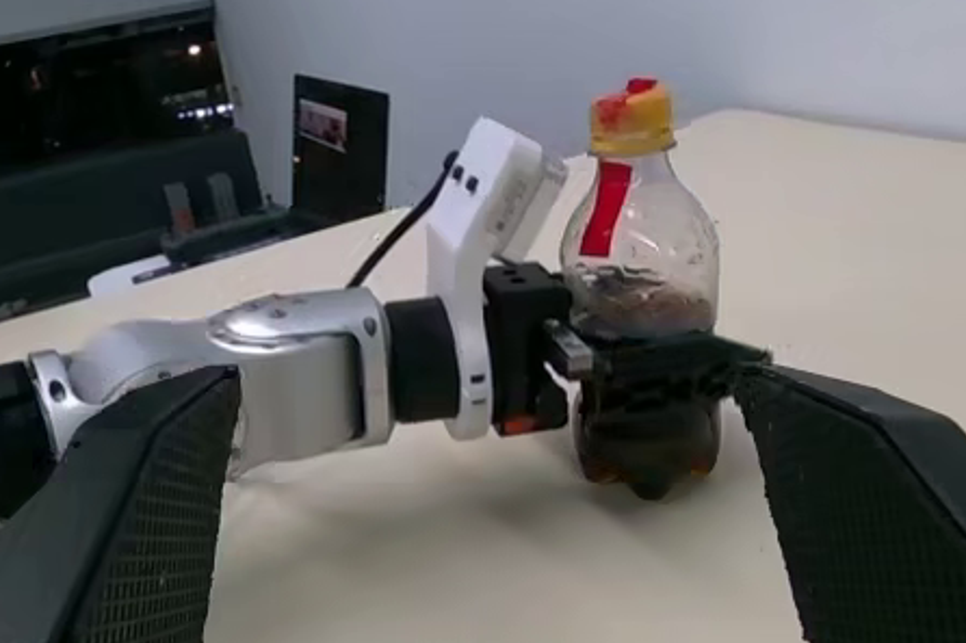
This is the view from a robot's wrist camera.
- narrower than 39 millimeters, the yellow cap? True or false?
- True
